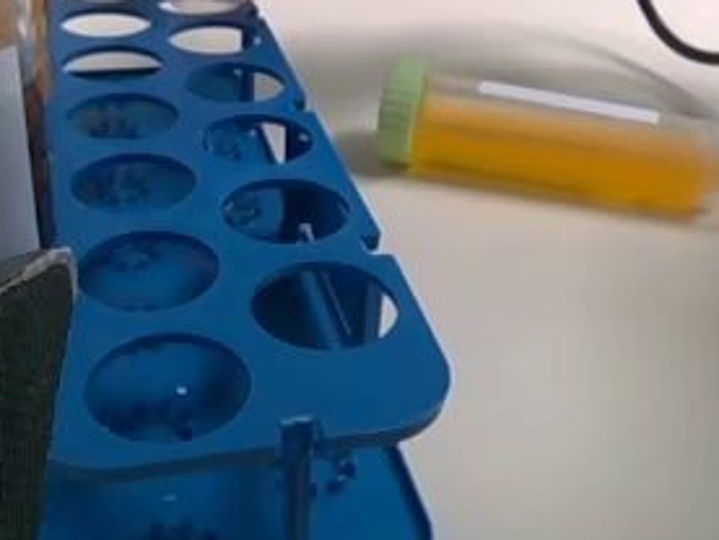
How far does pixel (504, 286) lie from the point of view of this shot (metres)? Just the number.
0.295
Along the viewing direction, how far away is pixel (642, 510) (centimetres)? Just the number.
22.5
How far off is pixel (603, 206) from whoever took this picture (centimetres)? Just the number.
33.5
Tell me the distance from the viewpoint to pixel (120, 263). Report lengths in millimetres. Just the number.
216
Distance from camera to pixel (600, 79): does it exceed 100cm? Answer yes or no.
no
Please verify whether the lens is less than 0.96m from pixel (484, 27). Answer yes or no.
yes
